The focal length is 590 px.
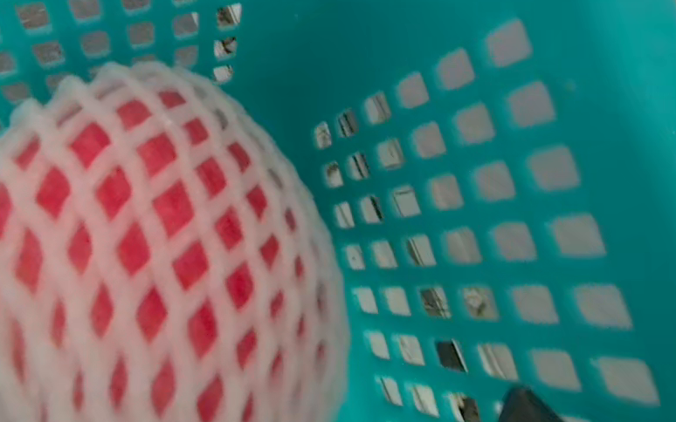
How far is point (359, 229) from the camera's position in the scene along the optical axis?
0.163 metres

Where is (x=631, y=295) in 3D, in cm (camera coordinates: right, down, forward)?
(4.3, 1.0, 10.3)

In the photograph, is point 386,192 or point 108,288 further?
point 386,192

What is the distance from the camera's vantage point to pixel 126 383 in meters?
0.088

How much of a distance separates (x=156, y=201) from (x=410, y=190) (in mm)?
67

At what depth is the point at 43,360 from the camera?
8.5 centimetres

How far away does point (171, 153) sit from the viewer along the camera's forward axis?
0.099 meters

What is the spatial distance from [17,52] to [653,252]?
120 mm

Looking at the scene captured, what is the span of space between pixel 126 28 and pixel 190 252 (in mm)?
56

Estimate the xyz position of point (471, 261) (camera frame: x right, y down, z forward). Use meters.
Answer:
(0.026, 0.008, 0.133)

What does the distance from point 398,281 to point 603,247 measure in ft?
0.189

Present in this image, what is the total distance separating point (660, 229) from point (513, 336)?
40 mm

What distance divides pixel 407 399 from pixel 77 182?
0.103 metres

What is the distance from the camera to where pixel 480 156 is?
0.120 m

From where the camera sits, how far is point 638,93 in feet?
0.299

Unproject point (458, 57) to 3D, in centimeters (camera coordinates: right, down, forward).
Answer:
(2.3, -2.9, 11.9)

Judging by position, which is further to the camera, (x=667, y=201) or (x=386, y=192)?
(x=386, y=192)

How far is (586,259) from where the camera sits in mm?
108

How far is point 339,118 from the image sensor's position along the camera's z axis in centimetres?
15.7

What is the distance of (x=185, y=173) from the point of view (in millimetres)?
99
